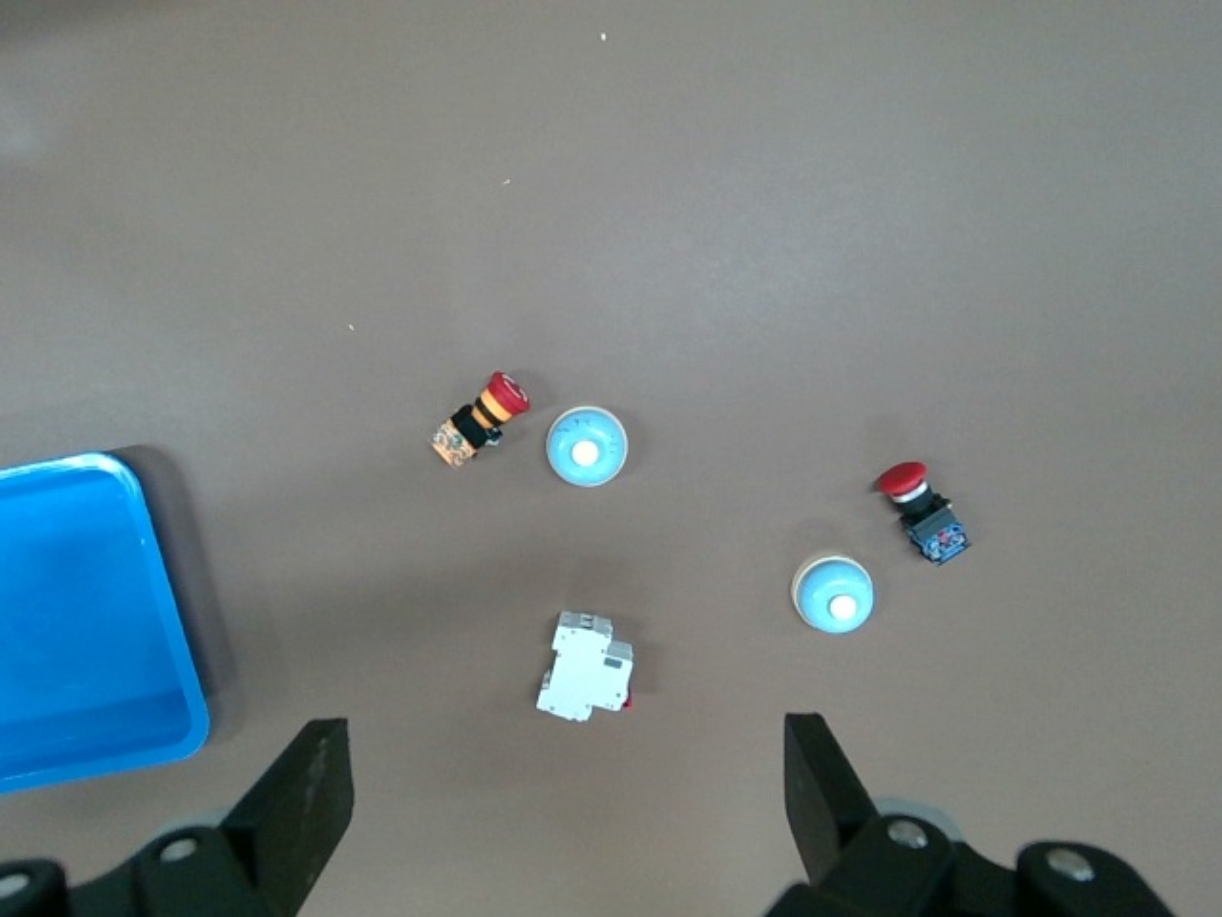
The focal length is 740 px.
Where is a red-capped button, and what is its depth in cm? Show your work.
Position in the image: (902, 478)
Endpoints: (881, 490), (925, 468)
Size in the image = sqrt((925 - 881)**2 + (490 - 468)**2) = 49 px
Physical size ~ 3.6 cm
Distance from the camera = focal length * physical size / size in the image = 740 * 3.6 / 49 = 54.4 cm
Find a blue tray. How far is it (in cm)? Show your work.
Position in the image: (100, 682)
Endpoints: (53, 461), (107, 772)
Size in the image = sqrt((107 - 53)**2 + (772 - 461)**2) = 316 px
Physical size ~ 26.5 cm
Distance from the camera = focal length * physical size / size in the image = 740 * 26.5 / 316 = 62.1 cm
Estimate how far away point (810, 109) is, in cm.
55.2
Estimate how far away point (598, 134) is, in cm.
55.8
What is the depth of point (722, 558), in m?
0.607
